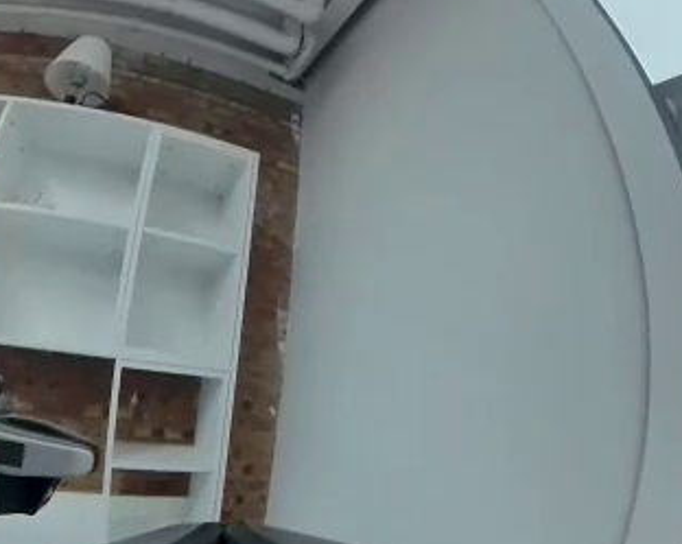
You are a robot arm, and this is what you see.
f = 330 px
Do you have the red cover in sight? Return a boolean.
False

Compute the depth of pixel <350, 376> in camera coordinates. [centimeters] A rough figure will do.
91 cm

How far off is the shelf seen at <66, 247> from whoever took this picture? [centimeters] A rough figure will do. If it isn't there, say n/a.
77 cm

